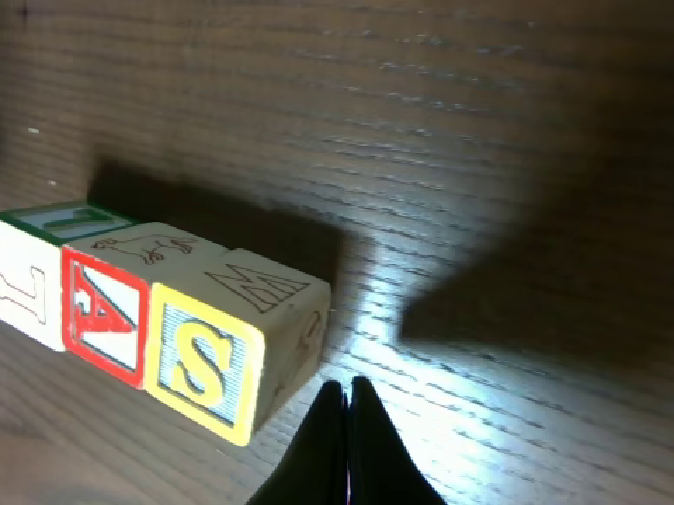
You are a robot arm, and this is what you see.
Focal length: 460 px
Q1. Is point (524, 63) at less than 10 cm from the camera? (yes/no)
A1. Yes

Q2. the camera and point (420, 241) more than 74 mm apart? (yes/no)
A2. Yes

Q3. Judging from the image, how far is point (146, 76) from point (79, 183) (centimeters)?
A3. ~4.5 cm

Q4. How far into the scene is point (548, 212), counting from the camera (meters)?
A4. ~0.089 m

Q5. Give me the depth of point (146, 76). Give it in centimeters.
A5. ~12.3 cm

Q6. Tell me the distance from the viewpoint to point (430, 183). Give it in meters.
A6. ~0.098 m

